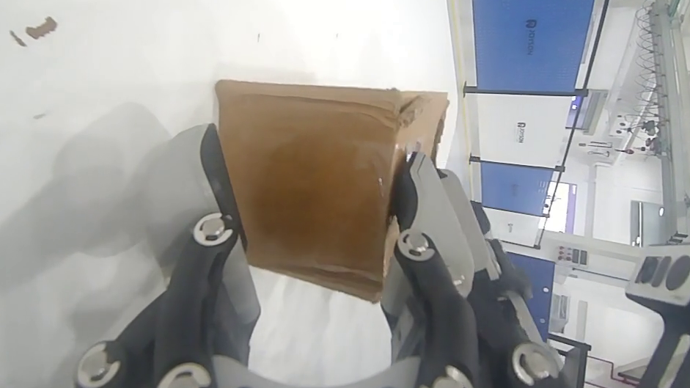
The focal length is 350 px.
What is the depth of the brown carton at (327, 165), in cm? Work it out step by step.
Physical size ~ 7.1 cm
Opposite edges: (321, 285), (332, 87)
Apparent size = sqrt((332 - 321)**2 + (285 - 87)**2) = 198 px
Distance from the camera = focal length * physical size / apparent size = 350 * 7.1 / 198 = 12.6 cm
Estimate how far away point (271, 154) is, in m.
0.119
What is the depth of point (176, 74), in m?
0.132
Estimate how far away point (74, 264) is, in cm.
10.9
